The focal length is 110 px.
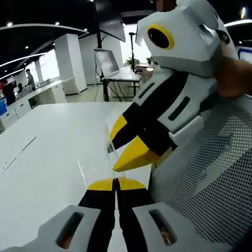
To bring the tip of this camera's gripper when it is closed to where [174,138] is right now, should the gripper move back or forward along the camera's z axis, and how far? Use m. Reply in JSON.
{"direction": "back", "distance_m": 0.034}

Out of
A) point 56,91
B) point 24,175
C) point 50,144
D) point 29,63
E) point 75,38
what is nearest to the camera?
point 24,175

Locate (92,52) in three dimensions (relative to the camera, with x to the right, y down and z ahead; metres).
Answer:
(-1.389, -3.254, 3.951)

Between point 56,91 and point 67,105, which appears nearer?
point 67,105

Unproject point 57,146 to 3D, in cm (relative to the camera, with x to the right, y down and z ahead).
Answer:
(-28.3, 8.8, 40.0)

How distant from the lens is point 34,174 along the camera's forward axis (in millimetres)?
273

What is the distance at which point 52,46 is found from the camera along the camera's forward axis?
344.4cm

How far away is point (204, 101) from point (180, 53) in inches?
1.70

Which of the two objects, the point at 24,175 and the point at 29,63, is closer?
the point at 24,175

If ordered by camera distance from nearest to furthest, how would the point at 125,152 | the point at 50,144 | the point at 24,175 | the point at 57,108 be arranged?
the point at 125,152 → the point at 24,175 → the point at 50,144 → the point at 57,108

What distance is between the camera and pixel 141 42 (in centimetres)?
135.2

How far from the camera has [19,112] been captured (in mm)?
1543

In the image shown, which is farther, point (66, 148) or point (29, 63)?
point (29, 63)

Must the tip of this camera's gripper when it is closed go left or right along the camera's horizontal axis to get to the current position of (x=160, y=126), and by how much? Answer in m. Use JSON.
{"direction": "right", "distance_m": 0.049}

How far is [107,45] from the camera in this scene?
352.9 cm

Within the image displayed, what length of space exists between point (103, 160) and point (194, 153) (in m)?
0.269

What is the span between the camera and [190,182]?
0.150 meters

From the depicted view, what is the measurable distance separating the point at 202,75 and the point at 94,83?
5311mm

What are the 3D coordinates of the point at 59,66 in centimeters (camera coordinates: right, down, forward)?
(-267.1, -252.7, 352.0)

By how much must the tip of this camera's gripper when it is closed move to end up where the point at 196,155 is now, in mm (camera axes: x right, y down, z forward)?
(142, 0, 39)

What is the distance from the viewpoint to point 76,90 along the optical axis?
156.02 inches

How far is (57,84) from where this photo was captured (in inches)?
109.00

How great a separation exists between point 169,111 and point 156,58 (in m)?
0.063

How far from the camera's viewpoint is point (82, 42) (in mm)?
3692

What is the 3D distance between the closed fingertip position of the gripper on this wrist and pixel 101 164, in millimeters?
225

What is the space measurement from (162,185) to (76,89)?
177.41 inches

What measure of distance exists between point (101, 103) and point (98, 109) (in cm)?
8.9
